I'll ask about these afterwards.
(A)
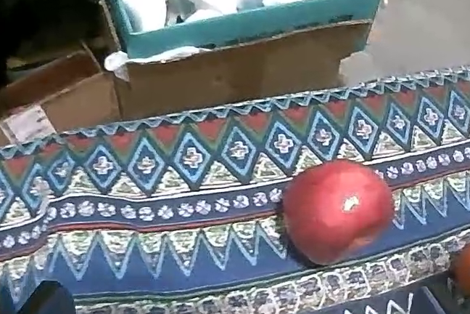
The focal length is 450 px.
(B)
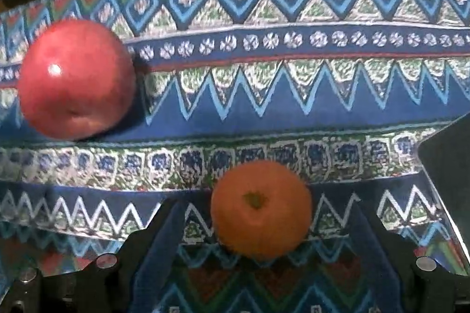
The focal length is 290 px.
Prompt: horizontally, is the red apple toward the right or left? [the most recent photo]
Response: left

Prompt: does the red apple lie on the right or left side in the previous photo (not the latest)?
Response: right

